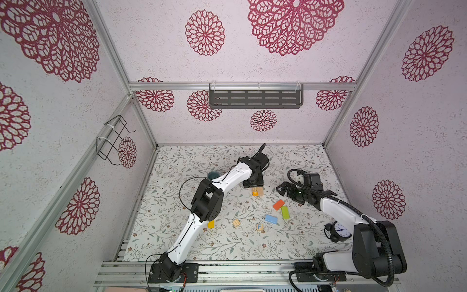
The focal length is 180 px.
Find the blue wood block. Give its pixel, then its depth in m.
(268, 218), 0.902 m
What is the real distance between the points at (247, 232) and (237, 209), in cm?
13.0
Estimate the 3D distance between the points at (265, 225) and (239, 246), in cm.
15.9
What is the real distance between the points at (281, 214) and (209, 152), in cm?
59.4
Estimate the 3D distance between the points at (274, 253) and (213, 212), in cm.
39.9
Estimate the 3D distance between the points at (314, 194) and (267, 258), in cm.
36.1
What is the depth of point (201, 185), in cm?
62.0
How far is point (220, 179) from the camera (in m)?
0.643
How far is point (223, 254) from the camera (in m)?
0.805
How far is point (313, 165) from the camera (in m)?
1.134
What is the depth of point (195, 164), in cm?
113.5
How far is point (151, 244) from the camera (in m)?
0.830
